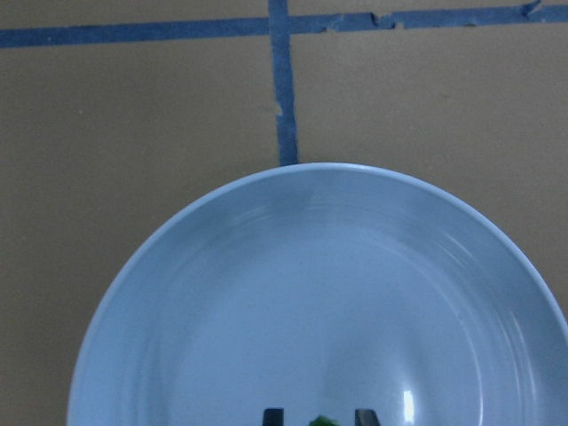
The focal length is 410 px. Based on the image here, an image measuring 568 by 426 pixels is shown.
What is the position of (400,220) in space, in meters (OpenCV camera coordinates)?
(0.052, 0.004, 0.184)

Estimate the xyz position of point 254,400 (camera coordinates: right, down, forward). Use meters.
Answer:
(-0.013, 0.082, 0.179)

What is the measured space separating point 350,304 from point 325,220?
40 mm

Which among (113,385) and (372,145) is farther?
(372,145)

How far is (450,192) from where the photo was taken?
0.645ft

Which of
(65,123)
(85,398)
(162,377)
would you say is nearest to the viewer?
(85,398)

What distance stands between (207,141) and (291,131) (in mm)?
41

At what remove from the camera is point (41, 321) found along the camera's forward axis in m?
0.183

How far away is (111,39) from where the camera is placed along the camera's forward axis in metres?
0.202

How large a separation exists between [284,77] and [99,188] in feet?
0.337

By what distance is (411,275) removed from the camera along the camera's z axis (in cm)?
18.8

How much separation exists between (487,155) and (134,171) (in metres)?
0.170

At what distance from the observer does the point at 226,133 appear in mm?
197

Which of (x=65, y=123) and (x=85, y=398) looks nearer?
(x=85, y=398)

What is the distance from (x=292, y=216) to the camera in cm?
18.5

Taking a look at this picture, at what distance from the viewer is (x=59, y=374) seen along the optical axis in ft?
0.590

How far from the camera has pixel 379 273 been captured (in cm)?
18.8

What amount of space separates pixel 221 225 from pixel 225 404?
0.077 metres

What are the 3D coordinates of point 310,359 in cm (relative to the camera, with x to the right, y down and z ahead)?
(1.1, 6.6, 18.2)

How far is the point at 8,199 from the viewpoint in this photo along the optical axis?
19.0 centimetres

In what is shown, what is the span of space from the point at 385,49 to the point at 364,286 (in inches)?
4.63

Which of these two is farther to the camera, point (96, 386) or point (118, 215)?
point (118, 215)

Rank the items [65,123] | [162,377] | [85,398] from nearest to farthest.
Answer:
[85,398] → [162,377] → [65,123]
